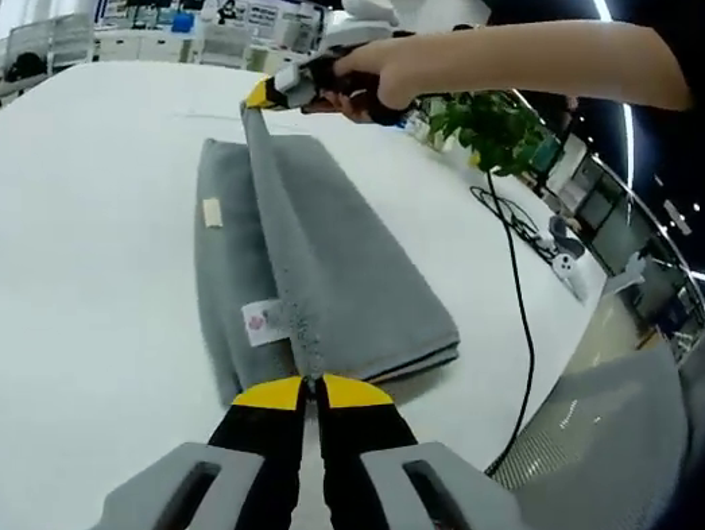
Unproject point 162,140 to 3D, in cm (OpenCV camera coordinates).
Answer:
(-24.8, -16.2, 29.0)

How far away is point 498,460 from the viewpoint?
17.6 centimetres

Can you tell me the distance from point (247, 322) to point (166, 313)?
0.183 ft

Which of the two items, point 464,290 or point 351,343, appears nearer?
point 351,343

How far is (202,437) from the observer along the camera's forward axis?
11.7cm

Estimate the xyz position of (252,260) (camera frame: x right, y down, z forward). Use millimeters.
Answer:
(-80, -3, 222)

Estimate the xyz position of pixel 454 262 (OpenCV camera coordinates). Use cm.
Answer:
(13.8, -0.2, 36.9)

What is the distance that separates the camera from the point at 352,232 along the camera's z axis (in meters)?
0.286

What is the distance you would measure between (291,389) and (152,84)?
71.1cm

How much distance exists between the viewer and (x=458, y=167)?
855mm

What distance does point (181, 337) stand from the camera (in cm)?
15.1

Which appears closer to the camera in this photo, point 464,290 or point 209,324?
point 209,324

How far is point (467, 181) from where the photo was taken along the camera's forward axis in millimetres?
765

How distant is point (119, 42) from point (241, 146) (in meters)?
2.575

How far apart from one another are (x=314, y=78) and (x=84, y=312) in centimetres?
27.8

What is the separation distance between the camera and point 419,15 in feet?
7.504

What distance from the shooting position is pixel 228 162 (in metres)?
0.302

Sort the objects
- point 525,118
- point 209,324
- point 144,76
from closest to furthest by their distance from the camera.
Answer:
point 209,324 → point 144,76 → point 525,118

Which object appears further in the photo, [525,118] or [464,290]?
[525,118]

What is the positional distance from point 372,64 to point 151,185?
243mm

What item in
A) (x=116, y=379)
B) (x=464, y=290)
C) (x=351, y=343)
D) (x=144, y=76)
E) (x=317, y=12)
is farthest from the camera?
(x=317, y=12)

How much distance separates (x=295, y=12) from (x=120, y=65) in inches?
255.34

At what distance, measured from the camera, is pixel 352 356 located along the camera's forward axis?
18.1 cm
